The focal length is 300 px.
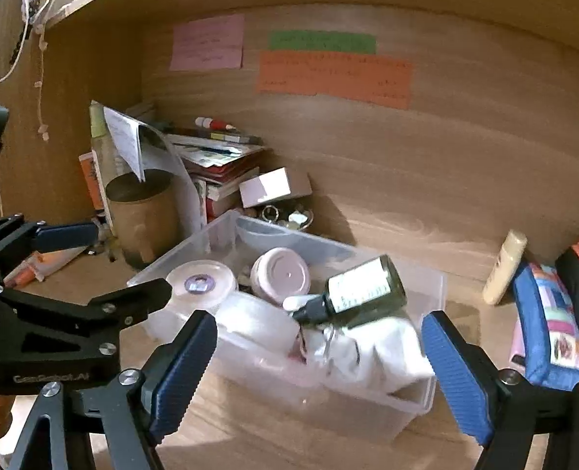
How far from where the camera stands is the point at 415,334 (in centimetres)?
18.9

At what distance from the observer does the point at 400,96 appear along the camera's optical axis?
0.32 metres

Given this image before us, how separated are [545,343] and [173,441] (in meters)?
0.34

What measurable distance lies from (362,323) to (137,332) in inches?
9.23

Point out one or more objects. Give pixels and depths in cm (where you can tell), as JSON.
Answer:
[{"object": "pouches", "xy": [552, 328], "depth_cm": 20.1}, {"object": "white cloth", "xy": [386, 352], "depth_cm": 18.0}, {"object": "clear bin", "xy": [425, 394]}]

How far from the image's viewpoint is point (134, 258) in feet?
1.19

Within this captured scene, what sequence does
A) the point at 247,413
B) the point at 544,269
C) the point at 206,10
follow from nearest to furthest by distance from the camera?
the point at 247,413 < the point at 544,269 < the point at 206,10

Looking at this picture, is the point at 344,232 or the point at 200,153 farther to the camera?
the point at 344,232

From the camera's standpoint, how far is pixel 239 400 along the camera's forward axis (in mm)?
230

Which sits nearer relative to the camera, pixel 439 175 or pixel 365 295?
pixel 365 295

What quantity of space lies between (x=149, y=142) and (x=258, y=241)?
0.632 ft

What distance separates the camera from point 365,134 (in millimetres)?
361

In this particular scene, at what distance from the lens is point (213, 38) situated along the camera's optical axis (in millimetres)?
382

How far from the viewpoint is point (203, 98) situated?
437 mm

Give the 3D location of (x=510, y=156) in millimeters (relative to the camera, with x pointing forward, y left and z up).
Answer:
(284, -264, 97)

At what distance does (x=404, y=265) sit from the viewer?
285mm

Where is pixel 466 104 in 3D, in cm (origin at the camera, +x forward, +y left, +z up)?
(28.5, -20.3, 15.5)

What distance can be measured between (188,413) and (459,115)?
16.46 inches
